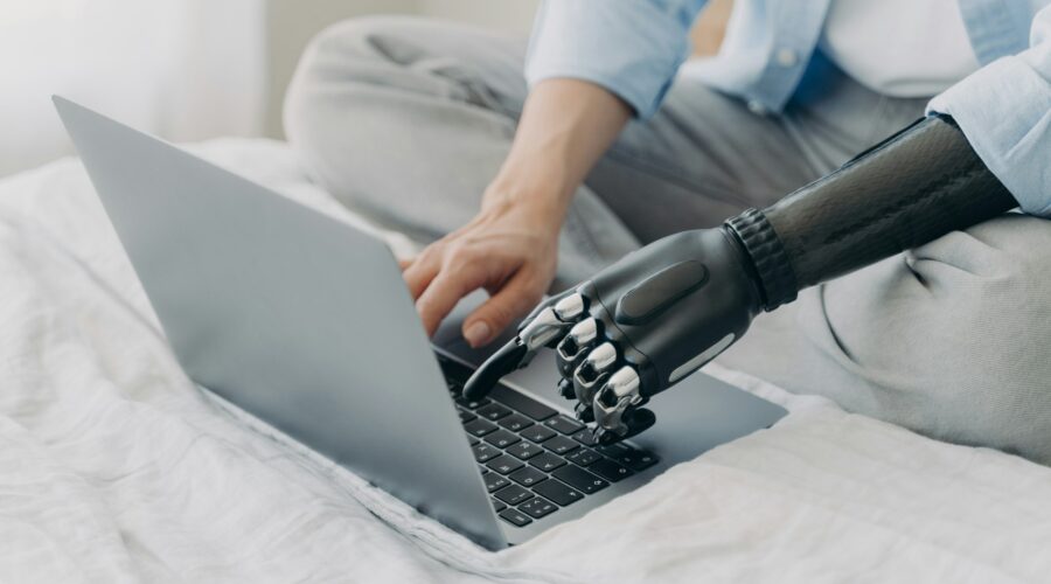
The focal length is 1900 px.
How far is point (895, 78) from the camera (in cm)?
159.4
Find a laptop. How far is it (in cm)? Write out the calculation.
Pixel: (369, 348)
Endpoints: (60, 115), (632, 488)
Apparent size = sqrt((632 - 60)**2 + (488 - 115)**2) = 683 px
Actual size ~ 40.5 cm
Distance from the camera = focal length * actual size / apparent size = 1900 * 40.5 / 683 = 112.7 cm
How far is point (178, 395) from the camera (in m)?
1.27
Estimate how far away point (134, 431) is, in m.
1.19
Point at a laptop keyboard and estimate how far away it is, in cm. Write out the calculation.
Pixel: (536, 451)
Endpoints: (438, 357), (606, 486)
Apparent size = sqrt((606 - 438)**2 + (486 - 357)**2) = 212 px
Actual size ~ 12.8 cm
Distance from the camera = focal length * actual size / apparent size = 1900 * 12.8 / 212 = 114.7 cm
